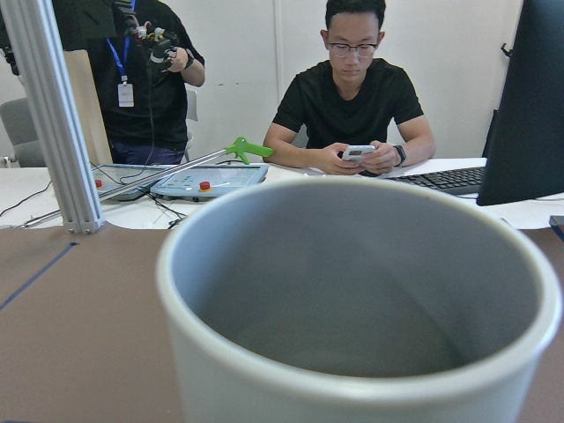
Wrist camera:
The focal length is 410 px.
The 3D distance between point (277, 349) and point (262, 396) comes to 2.7 in.
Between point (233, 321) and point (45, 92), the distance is 25.3 in.
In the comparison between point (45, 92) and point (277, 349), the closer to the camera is point (277, 349).
